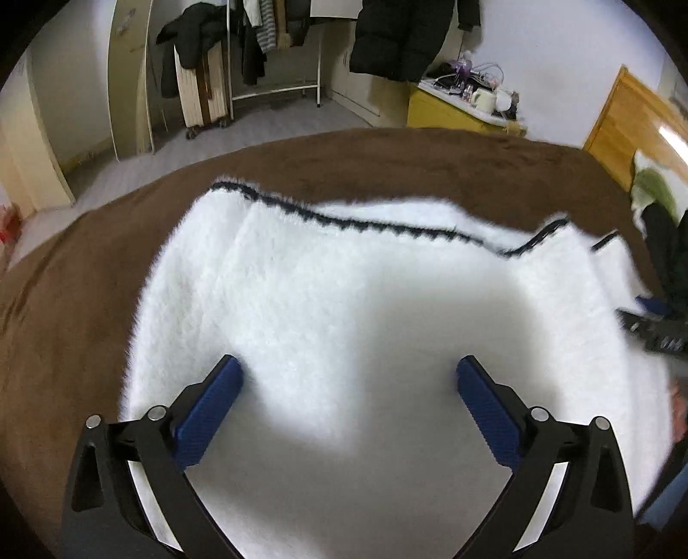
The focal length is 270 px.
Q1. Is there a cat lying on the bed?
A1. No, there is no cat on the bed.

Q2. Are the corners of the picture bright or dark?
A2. The corners of the picture are dark.

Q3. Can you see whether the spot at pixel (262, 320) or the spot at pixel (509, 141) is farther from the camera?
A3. The spot at pixel (509, 141).

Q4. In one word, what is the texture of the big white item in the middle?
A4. Fluffy

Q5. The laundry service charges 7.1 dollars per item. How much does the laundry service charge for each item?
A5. It charges 7.1 dollars per item.

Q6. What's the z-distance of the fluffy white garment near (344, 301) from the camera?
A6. 12.7 cm.

